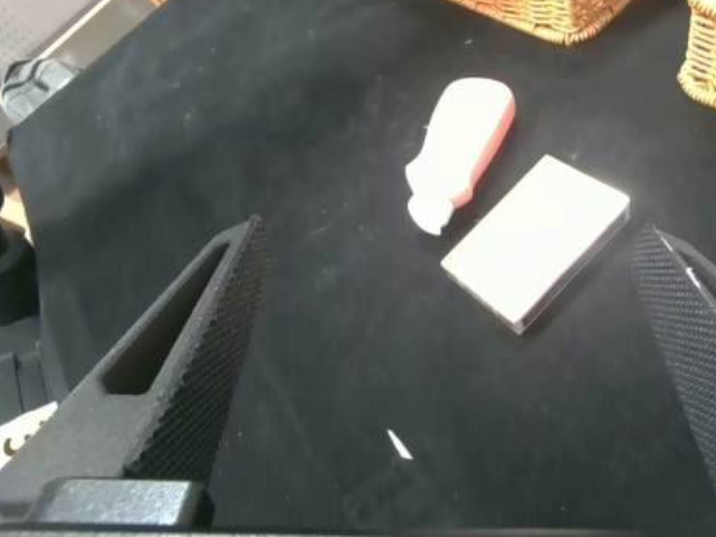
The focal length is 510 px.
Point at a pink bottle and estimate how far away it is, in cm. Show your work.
Location: (459, 149)
Opposite edges: (425, 138), (486, 168)
Apparent span = √((486 - 425)² + (168 - 138)²) = 68 px
Real span ≈ 4.8 cm
Depth = focal length · real span / apparent span = 510 · 4.8 / 68 = 36.0 cm
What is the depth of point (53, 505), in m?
0.064
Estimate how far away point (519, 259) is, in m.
0.284
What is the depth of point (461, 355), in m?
0.288
